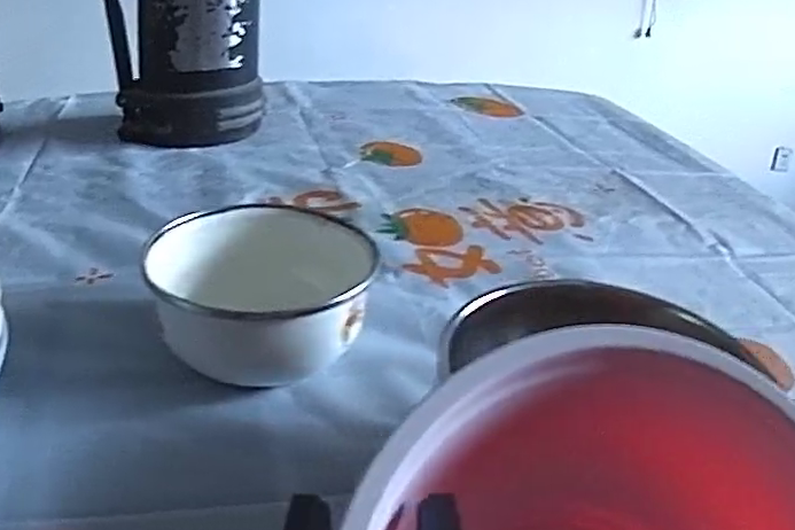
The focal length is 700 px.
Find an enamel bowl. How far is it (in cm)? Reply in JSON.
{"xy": [260, 291], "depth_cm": 35.0}
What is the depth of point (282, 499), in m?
0.251
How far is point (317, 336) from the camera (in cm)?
28.2
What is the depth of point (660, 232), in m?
0.491
